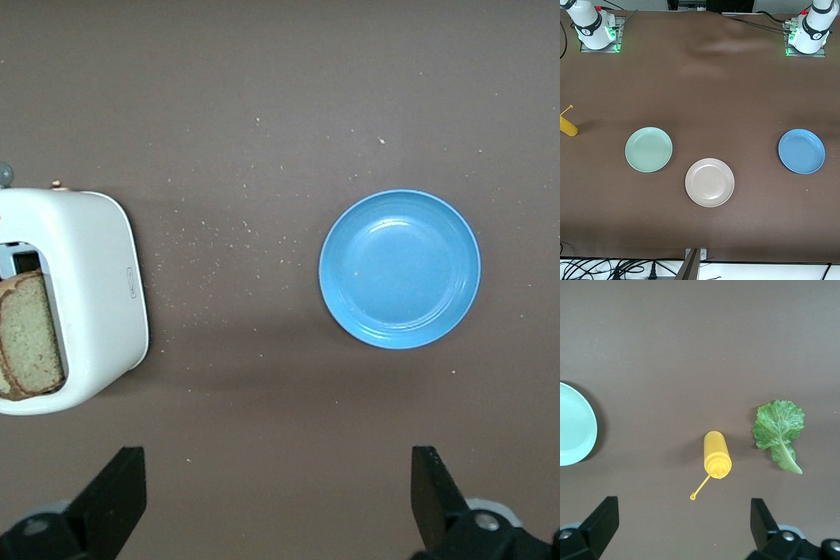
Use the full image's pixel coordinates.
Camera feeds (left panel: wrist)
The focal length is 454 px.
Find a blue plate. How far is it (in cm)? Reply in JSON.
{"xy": [400, 270], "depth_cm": 57.3}
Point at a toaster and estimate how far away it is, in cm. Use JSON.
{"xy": [95, 280], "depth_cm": 45.6}
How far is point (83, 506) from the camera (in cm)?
11.5
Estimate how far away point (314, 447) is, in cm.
61.7
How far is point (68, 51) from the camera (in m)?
0.55
